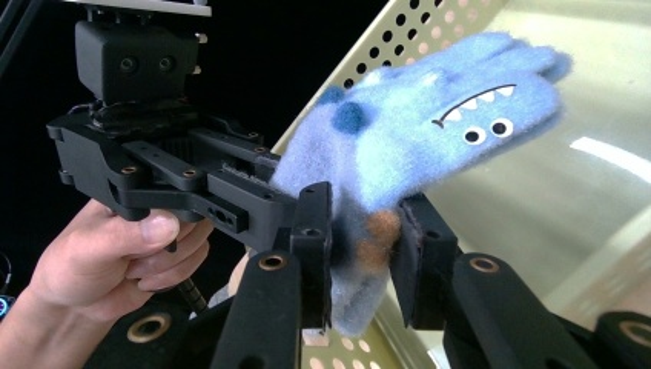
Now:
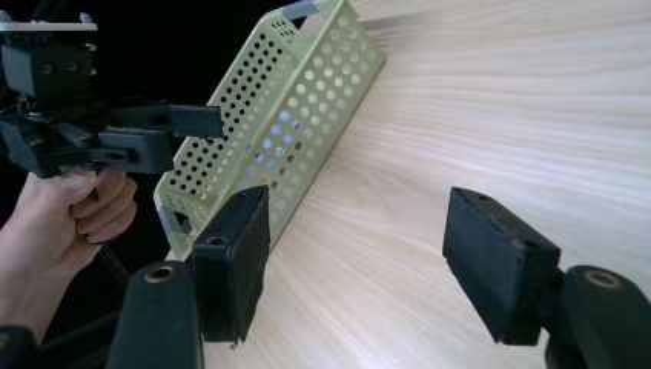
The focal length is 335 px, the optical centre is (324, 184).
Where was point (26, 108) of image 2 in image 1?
moved
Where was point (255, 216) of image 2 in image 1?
on the gripper
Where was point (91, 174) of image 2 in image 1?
moved
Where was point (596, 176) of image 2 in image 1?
out of view
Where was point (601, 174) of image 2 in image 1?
out of view
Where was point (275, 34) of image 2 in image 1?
out of view
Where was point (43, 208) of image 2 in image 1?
moved
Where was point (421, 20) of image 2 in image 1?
out of view
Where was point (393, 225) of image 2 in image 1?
out of view
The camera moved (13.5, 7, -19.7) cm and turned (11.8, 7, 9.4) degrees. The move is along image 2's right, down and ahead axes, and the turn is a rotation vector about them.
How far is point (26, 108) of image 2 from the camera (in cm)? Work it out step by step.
Same point in image 1: it moved, so can't triangulate
Estimated depth: about 21.9 cm
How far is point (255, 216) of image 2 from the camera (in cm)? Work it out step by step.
Same point in image 1: it moves with the camera, so can't triangulate
Estimated depth: about 8.4 cm
